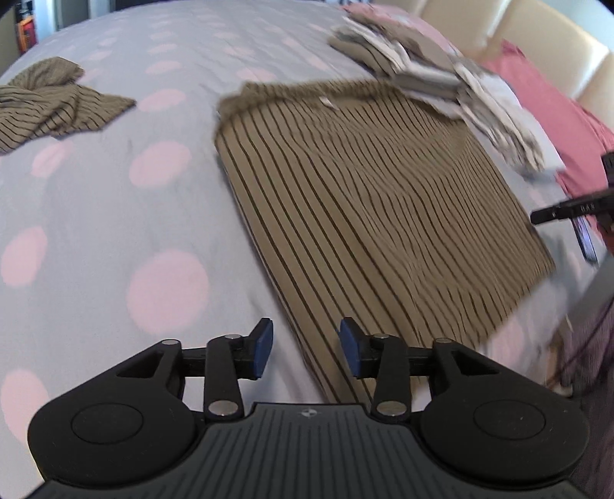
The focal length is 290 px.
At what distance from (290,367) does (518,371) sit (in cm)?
26.4

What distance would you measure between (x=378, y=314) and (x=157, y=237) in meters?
0.20

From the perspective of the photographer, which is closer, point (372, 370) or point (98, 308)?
point (372, 370)

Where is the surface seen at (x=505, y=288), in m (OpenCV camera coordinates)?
(0.222, 0.036, 0.268)

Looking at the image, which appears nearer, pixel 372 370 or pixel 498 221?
pixel 372 370

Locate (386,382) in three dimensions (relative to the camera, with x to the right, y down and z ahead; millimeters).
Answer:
(21, 35, 72)

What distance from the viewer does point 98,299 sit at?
189mm

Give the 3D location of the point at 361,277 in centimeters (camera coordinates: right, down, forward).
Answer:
(4.4, 1.8, 23.7)

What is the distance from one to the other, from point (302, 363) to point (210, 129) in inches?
11.40

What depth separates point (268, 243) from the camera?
9.44 inches

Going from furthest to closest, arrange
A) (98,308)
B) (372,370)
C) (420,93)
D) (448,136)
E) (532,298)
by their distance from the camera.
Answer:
(420,93)
(448,136)
(532,298)
(98,308)
(372,370)

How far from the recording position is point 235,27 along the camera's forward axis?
1.983 feet

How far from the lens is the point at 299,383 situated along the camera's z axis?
0.647 ft

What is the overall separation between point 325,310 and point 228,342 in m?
0.13

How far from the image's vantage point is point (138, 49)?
0.45m

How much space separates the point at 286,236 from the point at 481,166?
330mm

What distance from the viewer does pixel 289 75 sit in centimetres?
45.5

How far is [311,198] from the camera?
262mm

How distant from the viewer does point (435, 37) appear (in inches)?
35.53

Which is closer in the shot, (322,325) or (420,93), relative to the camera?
(322,325)

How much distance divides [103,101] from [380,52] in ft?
1.83

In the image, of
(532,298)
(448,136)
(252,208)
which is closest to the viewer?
(252,208)

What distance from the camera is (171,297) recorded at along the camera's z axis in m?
0.21
